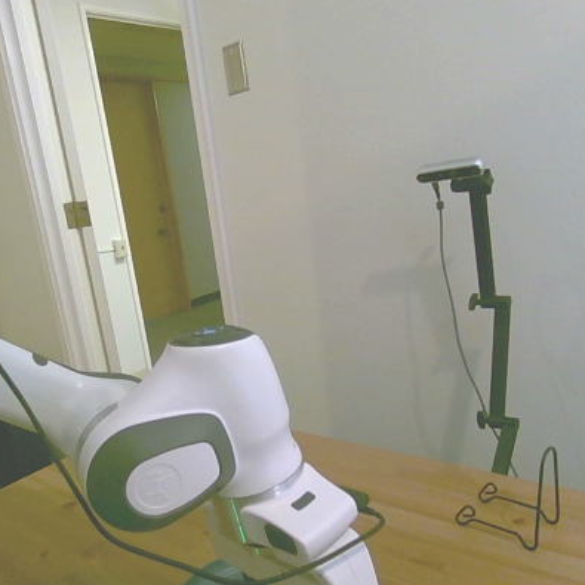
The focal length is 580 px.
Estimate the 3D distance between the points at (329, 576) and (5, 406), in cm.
29.3
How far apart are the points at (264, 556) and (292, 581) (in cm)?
3.5
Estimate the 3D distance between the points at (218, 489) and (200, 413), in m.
0.059
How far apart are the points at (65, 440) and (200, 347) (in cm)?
16.0
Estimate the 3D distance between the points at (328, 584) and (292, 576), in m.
0.060
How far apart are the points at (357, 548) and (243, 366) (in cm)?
17.1
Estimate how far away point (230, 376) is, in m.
0.444
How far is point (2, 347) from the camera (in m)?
0.471
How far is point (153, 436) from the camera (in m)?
0.415
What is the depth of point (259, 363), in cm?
45.8
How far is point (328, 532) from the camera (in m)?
0.447
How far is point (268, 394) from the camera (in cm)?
46.1
